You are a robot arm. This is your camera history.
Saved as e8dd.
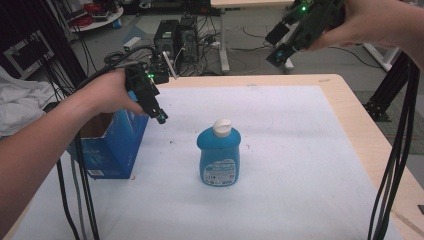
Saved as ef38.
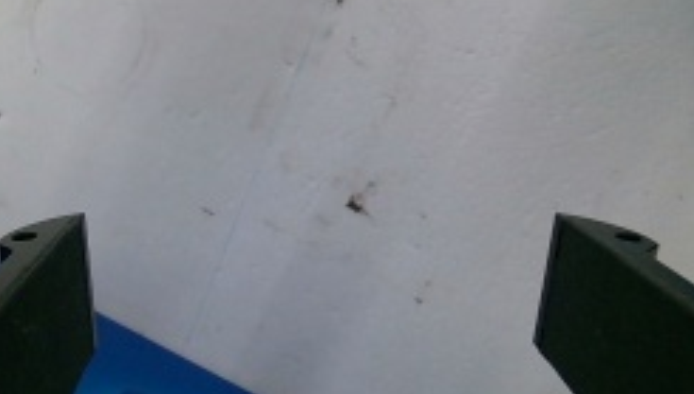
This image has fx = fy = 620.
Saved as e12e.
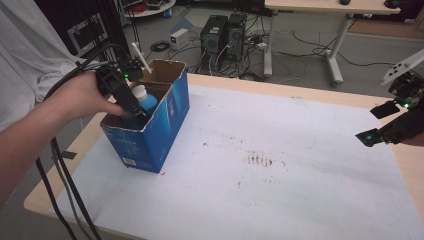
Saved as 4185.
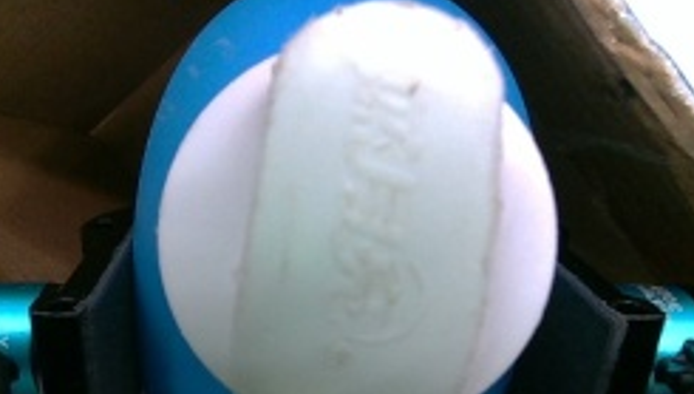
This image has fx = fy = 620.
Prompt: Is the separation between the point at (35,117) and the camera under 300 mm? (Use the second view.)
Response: yes

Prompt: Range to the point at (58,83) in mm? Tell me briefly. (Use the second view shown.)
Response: Maybe 242 mm.

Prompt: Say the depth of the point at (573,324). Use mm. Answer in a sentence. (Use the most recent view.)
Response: The camera is 86 mm from the point at (573,324).

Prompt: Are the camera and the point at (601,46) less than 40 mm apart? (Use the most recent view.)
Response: no

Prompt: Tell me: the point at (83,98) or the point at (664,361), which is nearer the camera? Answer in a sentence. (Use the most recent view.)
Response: It's the point at (664,361).

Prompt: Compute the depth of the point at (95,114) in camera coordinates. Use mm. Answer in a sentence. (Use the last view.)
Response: The camera is 219 mm from the point at (95,114).

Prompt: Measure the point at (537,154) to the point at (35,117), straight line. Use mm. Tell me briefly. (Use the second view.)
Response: Around 197 mm, point to point.

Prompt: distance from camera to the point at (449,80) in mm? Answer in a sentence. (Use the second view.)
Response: It's roughly 233 mm from the lens.

